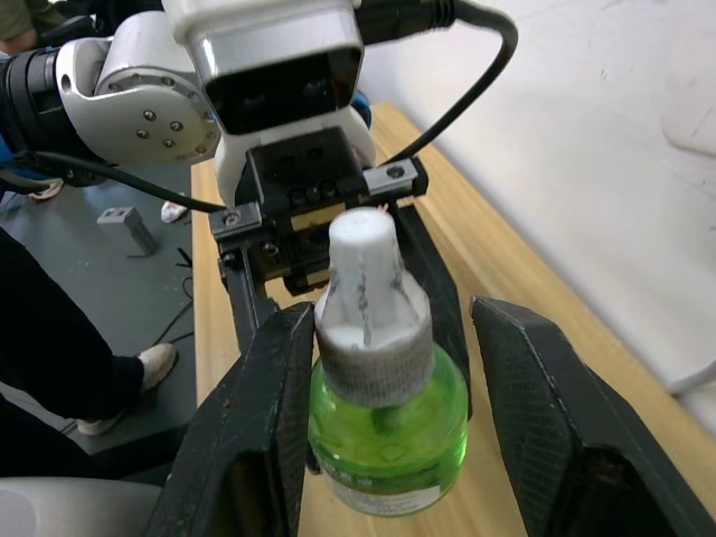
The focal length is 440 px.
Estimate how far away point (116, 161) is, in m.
0.223
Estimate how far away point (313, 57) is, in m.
0.107
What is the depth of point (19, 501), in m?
0.300
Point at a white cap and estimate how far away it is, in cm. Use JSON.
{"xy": [374, 327], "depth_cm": 8.6}
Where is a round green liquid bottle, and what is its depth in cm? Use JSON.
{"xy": [392, 459], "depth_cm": 10.1}
